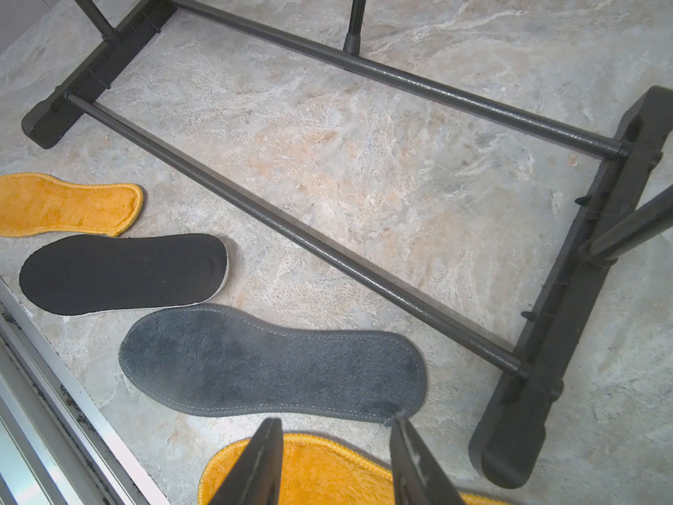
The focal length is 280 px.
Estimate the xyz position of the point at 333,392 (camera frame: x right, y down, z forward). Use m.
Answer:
(-0.002, 0.101, 0.213)

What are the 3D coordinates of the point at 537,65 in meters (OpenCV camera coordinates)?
(0.203, -0.175, 0.298)

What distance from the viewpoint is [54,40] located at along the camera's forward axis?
459 millimetres

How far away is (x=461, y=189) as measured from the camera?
26.0 centimetres

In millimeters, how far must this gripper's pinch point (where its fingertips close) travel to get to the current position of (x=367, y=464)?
135

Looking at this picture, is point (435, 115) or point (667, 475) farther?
point (435, 115)

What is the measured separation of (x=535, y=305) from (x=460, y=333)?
6.4 centimetres

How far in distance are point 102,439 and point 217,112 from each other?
12.92 inches

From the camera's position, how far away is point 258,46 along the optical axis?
1.230 ft

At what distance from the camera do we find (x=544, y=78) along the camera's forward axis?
0.290m

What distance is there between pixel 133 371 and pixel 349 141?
28.6 cm

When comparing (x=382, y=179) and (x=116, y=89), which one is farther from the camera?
(x=116, y=89)

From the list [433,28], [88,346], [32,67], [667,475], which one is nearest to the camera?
[667,475]

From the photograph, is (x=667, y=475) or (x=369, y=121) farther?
(x=369, y=121)

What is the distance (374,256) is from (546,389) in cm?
14.6

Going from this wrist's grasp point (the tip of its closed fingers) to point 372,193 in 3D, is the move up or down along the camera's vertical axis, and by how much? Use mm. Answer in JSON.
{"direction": "up", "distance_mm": 107}

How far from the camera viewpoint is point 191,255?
0.268 metres

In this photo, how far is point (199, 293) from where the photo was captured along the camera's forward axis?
0.834 ft

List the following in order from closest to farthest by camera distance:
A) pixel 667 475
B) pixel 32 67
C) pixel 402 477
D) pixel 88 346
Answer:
pixel 402 477
pixel 667 475
pixel 88 346
pixel 32 67

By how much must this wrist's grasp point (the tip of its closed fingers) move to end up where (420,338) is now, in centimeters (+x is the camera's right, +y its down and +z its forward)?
(6.7, 0.8, 13.0)

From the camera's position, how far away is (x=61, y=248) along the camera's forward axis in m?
0.300

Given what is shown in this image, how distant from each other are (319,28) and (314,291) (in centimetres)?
31.6

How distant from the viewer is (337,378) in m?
0.216

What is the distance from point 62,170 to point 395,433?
47.2 cm

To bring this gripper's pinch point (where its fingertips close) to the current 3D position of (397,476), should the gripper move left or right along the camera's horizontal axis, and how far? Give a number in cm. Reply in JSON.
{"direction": "right", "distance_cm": 1.8}

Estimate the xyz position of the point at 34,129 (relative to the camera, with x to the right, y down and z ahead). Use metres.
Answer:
(-0.373, -0.142, 0.352)

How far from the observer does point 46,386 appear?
25.6 centimetres
